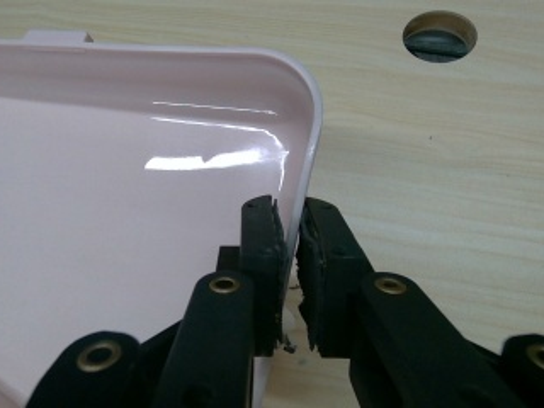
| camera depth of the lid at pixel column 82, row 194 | 17.7 cm |
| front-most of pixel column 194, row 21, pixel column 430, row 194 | Pixel column 430, row 194 |
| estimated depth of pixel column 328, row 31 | 28.9 cm |
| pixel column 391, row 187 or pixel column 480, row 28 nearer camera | Pixel column 391, row 187 |
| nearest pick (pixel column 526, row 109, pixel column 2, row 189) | Pixel column 2, row 189 |
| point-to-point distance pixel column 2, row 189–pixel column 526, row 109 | 31.2 cm |
